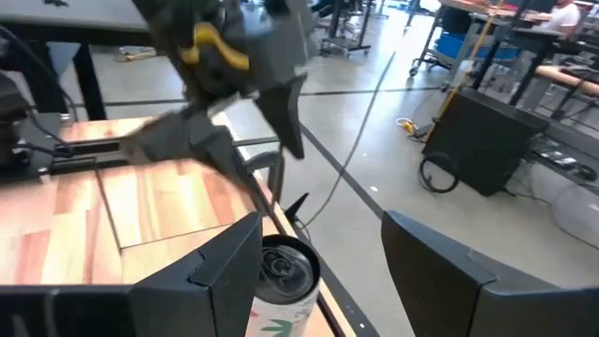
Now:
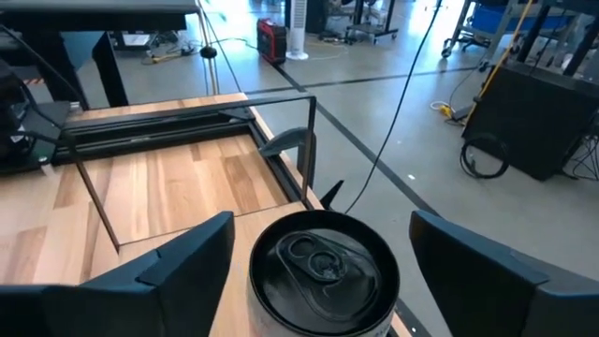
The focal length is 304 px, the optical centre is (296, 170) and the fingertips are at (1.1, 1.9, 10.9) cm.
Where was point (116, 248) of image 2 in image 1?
[119, 251]
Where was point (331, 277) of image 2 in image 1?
[284, 273]
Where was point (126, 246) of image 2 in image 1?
[127, 249]
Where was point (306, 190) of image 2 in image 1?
[274, 205]
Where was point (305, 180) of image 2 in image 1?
[274, 196]
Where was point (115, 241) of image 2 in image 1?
[118, 245]
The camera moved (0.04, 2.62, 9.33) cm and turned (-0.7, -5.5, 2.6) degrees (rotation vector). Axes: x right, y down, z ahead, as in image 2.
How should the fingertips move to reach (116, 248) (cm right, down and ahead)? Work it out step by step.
Same point in image 1: (119, 251)
Lens distortion: small
With the camera's turn undone = (119, 251) rotated by (0.7, 5.5, -2.6) degrees = (160, 250)
Shift in x = 160 - 116 = 44 px
Pixels from centre = 160 - 296 = -136 px
Depth = (focal length · move right - pixels from centre · move ahead) / shift = (304 · 0.04 - (-136) · 9.33) / 44 = (12.16 - (-1268.88)) / 44 = 1281.04 / 44 = 29.1 cm
Right of the camera ≈ -17.5 cm
Down from the camera ≈ 7.6 cm
From the fingertips = (right, down, depth) - fingertips = (-17.5, 7.6, 29.1) - (1.1, 1.9, 10.9) = (-18.6, 5.7, 18.2) cm
Between the fingers? no
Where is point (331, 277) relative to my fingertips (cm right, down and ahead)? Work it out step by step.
Same point in image 1: (284, 273)
Lens distortion: small, but the parallax is too slight for a reliable depth
Depth ≈ 12.1 cm
Right of the camera = (x - centre x) · depth / focal length = (331 - 296) · 12.1 / 304 = 1.4 cm
Down from the camera = (y - centre y) · depth / focal length = (277 - 170) · 12.1 / 304 = 4.3 cm
From the fingertips = (right, down, depth) - fingertips = (1.4, 4.3, 12.1) - (1.1, 1.9, 10.9) = (0.3, 2.4, 1.2) cm
Between the fingers? no
